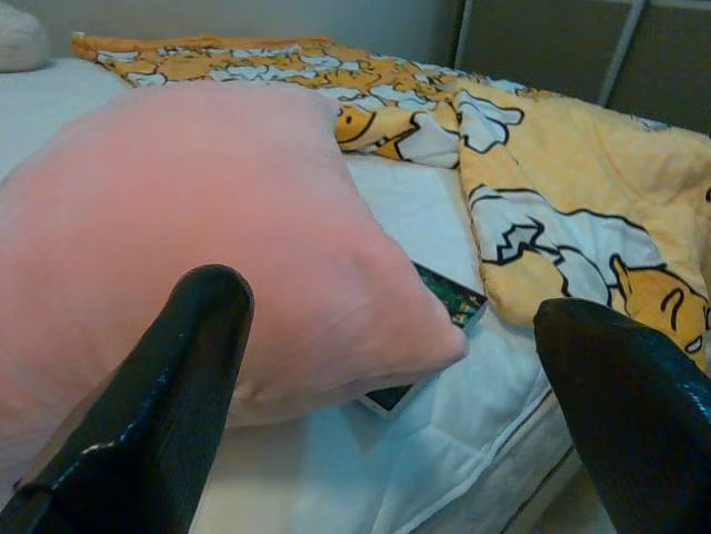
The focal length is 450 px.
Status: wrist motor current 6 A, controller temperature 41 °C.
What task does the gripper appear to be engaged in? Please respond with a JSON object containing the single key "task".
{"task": "handling the items on a bed, possibly grasping or moving the pillow"}

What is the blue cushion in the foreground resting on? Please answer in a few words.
The cushion is pink, not blue; it rests on a bed.

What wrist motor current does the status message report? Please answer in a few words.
6 A

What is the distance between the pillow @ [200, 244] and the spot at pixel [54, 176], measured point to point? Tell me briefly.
~11.3cm

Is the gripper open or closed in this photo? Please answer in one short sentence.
The gripper is open.

